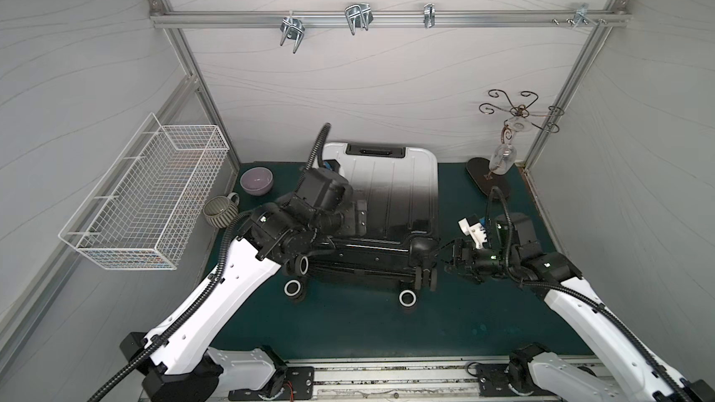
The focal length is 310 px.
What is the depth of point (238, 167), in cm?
123.8
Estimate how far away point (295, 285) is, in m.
0.869
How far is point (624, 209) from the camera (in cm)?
81.0
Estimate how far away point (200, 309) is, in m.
0.393
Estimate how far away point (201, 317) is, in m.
0.392
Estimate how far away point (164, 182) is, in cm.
75.5
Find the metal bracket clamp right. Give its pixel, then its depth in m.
(582, 15), 0.783 m
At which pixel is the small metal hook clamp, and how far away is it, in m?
(429, 19), 0.796 m
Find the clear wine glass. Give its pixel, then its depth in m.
(503, 158), 1.003 m
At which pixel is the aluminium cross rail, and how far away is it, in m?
(158, 19), 0.788 m
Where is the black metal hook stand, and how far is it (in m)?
(491, 184), 1.168 m
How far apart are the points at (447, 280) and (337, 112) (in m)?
0.694
